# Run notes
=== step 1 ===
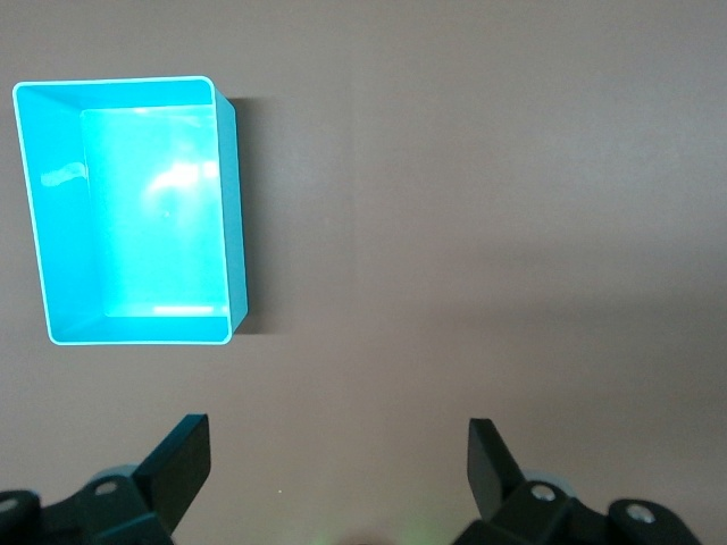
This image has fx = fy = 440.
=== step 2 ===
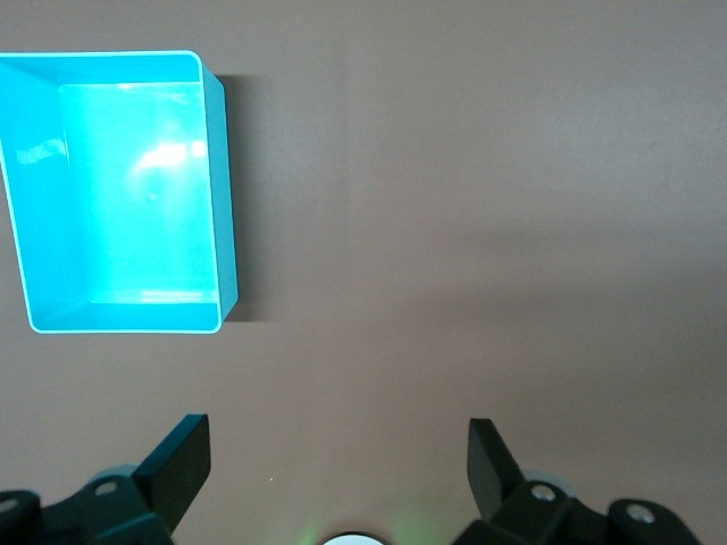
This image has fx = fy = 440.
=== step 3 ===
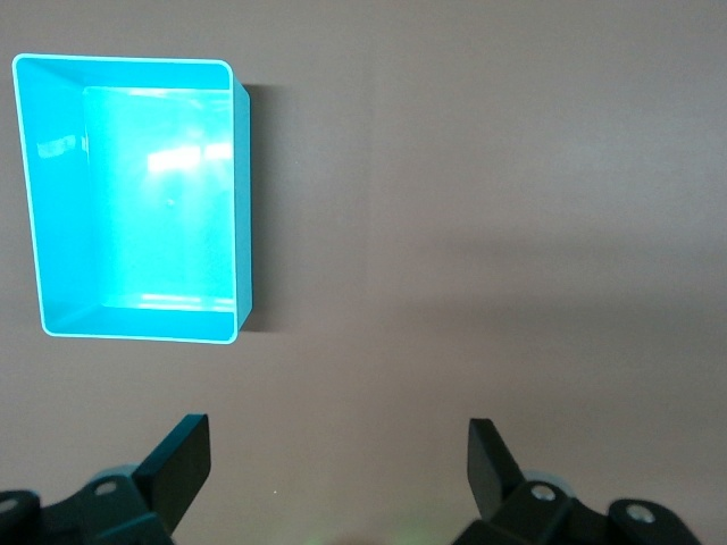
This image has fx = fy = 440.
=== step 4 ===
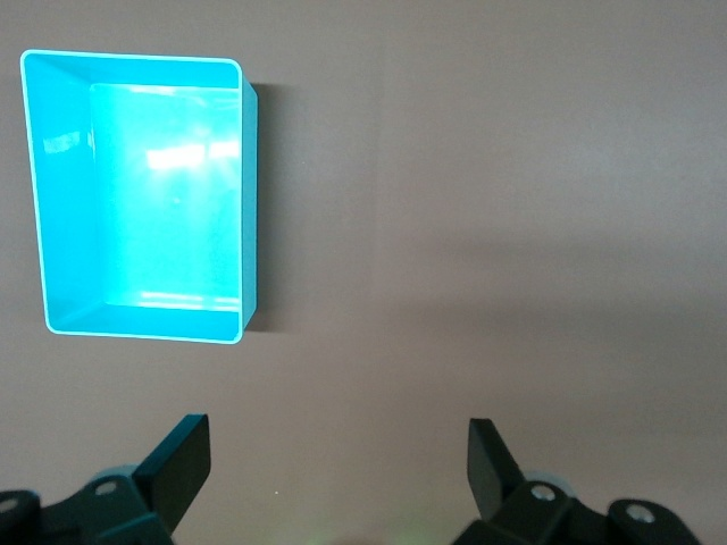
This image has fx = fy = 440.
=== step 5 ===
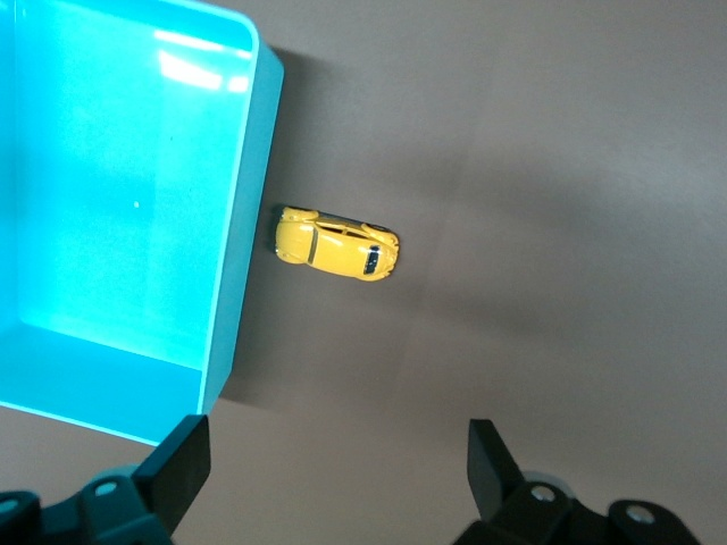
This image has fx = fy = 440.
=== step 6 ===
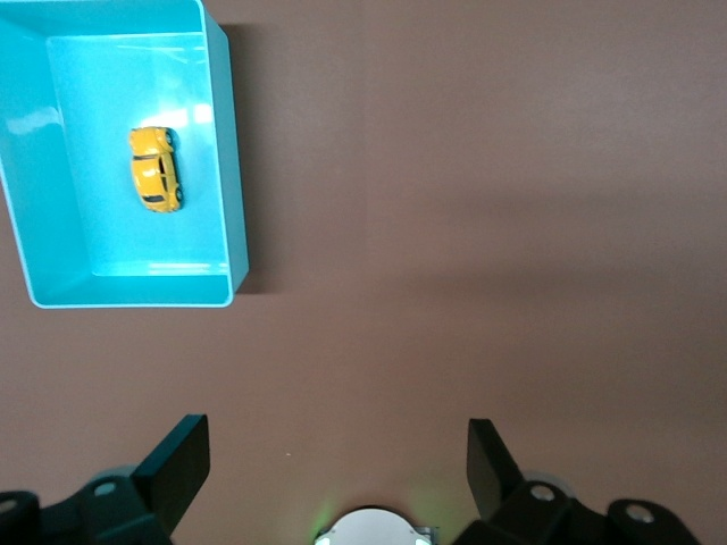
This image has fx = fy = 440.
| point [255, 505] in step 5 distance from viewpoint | 49.8 cm |
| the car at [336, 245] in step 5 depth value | 36.3 cm |
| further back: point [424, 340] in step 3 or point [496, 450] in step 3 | point [424, 340] in step 3 |
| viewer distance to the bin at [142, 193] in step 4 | 59.8 cm |
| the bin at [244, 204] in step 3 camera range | 56.6 cm |
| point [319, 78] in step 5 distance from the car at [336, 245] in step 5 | 13.5 cm |
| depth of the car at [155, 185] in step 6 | 53.6 cm |
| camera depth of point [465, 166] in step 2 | 58.8 cm |
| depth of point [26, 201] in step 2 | 53.5 cm |
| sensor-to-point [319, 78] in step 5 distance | 35.3 cm |
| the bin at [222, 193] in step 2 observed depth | 55.9 cm |
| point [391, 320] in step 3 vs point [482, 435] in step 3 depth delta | 49.2 cm |
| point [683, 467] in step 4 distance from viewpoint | 66.2 cm |
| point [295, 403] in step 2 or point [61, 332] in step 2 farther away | point [295, 403] in step 2 |
